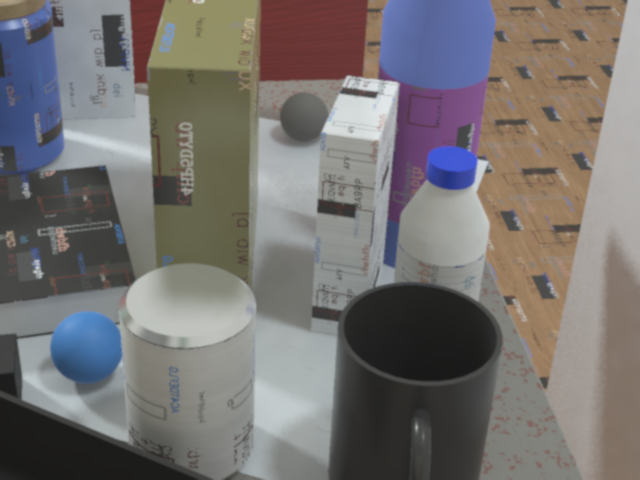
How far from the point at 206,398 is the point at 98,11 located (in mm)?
462

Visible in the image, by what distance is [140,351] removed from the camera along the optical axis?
587 millimetres

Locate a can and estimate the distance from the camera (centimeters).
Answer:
[190,367], 58.4 centimeters

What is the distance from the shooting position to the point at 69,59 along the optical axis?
965 millimetres

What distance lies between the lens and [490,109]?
303.6 cm

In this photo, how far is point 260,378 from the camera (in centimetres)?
71.9

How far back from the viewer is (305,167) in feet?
3.099

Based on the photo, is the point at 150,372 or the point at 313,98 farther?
the point at 313,98

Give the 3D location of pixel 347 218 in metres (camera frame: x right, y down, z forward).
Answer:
(0.017, -0.014, 0.704)

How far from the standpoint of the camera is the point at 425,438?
549 millimetres

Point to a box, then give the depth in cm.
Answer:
(205, 133), 66.8 cm

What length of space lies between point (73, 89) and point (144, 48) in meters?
0.369

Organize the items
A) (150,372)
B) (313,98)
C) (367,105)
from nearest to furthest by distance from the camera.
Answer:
(150,372), (367,105), (313,98)

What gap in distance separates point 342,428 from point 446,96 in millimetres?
253

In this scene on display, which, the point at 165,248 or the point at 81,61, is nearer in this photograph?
the point at 165,248

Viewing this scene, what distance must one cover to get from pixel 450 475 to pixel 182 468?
143 mm

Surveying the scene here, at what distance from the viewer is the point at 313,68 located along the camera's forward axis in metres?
1.381

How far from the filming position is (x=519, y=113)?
302.4 centimetres

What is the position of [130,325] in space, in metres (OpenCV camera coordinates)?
(-0.100, 0.045, 0.588)
